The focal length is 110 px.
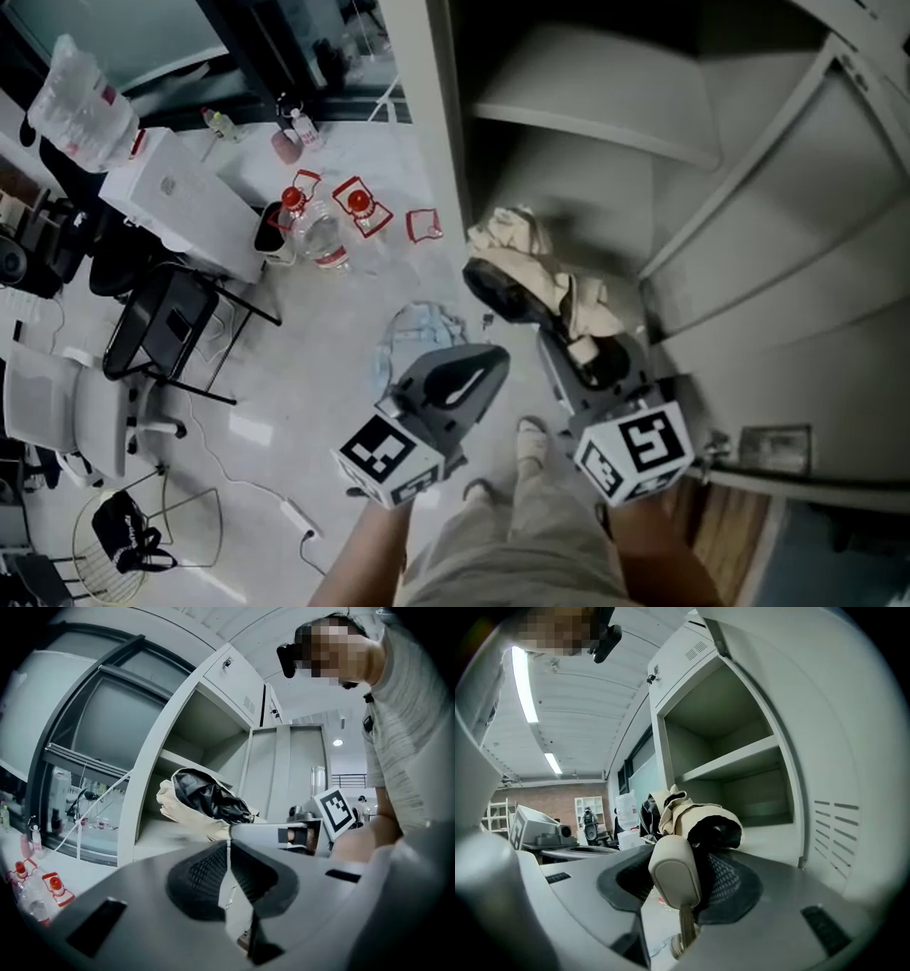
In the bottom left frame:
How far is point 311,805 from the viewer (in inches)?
5.38

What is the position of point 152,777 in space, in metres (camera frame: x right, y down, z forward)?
(-0.374, -0.060, 0.469)

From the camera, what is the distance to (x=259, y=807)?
0.952 ft

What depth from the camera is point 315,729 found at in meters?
0.247

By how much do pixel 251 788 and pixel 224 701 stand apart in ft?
0.912

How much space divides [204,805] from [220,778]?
0.207 meters

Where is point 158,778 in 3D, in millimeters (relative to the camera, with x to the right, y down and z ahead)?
(-349, -54, 490)

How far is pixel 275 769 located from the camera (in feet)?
0.936

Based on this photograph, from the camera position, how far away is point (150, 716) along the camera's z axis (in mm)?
695

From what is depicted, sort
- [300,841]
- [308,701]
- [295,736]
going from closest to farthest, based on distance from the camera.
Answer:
[300,841] < [295,736] < [308,701]

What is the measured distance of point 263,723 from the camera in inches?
15.57

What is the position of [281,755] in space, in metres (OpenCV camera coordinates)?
(0.155, -0.099, 0.285)

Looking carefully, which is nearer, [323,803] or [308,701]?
[323,803]

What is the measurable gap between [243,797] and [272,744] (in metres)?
0.191

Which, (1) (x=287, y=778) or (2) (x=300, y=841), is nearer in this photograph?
(2) (x=300, y=841)

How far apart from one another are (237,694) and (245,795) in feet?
1.160

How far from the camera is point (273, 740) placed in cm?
31.2

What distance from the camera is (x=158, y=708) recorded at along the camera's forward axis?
2.375 feet

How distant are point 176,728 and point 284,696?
1763 mm

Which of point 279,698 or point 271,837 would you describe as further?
point 279,698

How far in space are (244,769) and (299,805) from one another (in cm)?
19.3

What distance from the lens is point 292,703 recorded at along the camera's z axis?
3.859ft

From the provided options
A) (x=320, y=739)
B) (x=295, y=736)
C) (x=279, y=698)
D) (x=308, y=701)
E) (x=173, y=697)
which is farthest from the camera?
(x=279, y=698)
